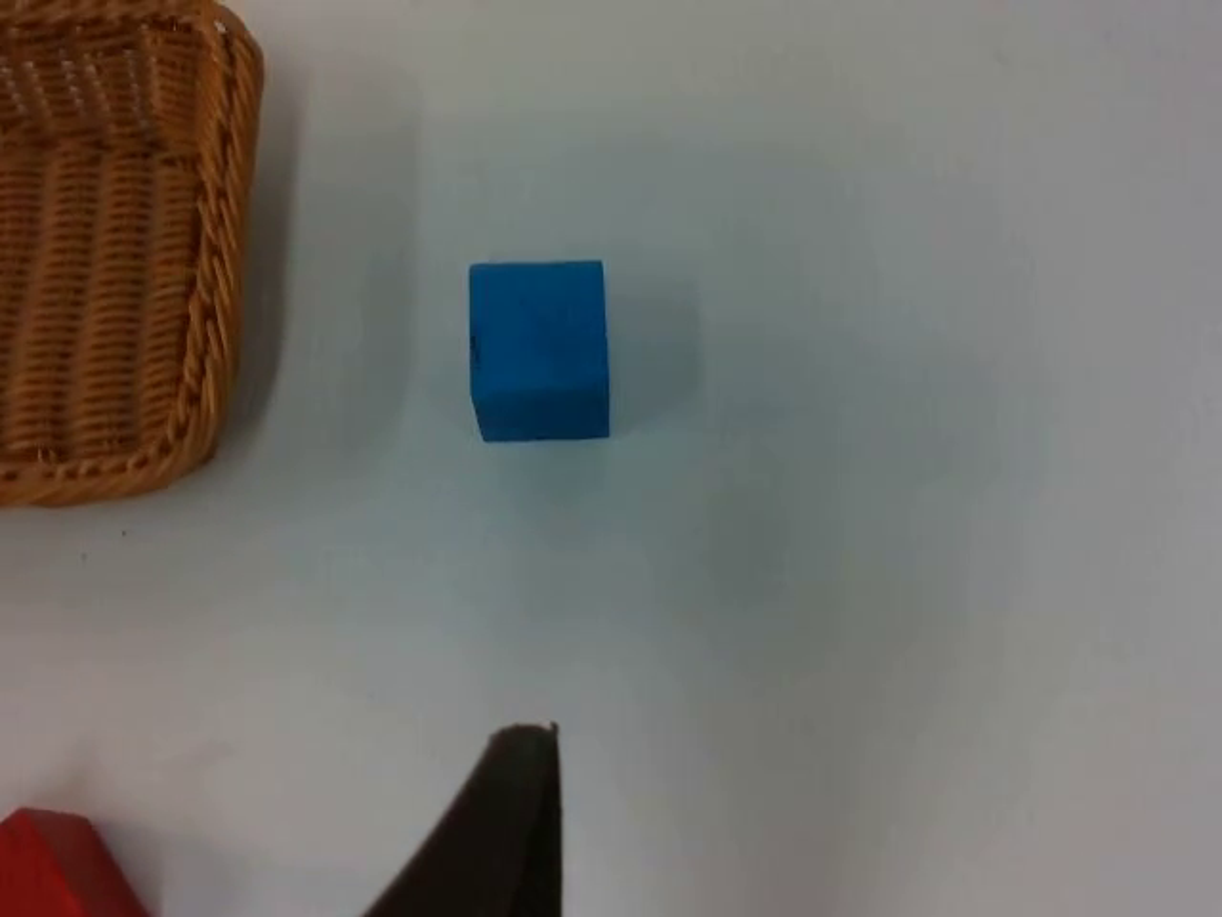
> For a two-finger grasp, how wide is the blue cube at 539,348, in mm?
48
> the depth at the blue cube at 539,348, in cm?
40.7
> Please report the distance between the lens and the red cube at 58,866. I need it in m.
0.355
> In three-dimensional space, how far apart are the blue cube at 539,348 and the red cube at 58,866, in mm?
223
